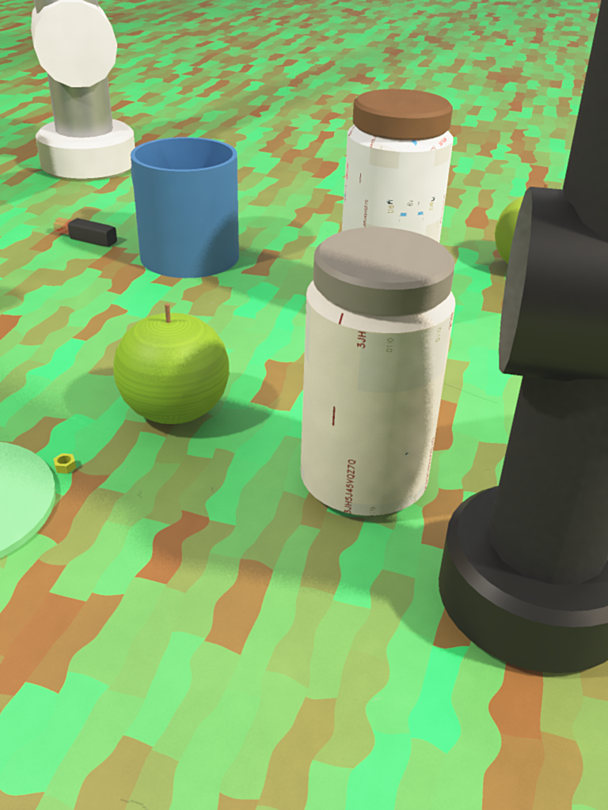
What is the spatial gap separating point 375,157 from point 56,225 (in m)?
0.293

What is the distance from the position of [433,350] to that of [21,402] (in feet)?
0.804

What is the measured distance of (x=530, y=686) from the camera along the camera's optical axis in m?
0.311

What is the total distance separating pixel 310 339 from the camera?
1.139 feet

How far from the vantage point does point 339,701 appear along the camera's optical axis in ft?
0.996

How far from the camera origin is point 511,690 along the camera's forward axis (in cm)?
31.0

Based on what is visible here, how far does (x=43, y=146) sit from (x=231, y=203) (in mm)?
260

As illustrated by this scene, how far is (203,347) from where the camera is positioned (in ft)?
1.363

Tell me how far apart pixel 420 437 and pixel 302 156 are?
53.4 centimetres

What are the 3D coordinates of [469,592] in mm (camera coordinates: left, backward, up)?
(-64, -314, -73)

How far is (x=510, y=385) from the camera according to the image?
0.484m

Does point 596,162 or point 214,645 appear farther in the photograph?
point 214,645

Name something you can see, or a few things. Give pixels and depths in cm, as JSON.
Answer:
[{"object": "jar", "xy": [374, 367], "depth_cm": 33.2}, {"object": "plug", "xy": [87, 231], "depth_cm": 62.5}]

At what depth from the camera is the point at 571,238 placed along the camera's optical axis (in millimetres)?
236

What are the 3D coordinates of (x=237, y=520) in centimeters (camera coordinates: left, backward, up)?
(3.1, -38.2, -5.5)

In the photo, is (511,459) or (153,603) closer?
(511,459)

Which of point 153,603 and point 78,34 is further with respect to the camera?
point 78,34

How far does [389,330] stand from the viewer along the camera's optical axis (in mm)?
322
